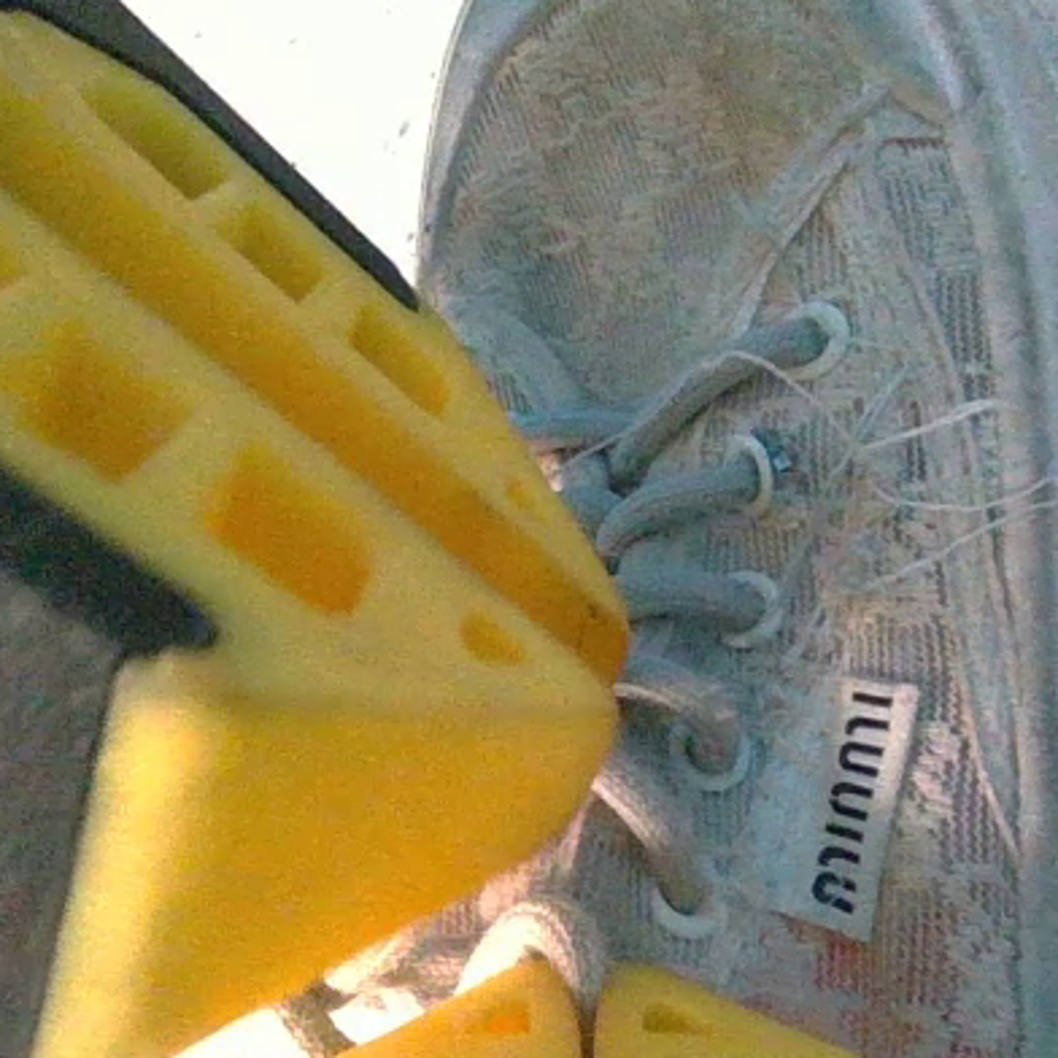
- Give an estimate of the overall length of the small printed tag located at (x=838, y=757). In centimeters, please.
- About 2.4 cm.
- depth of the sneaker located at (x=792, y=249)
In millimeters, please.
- About 119 mm.
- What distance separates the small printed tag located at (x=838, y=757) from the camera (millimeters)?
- About 104 mm.
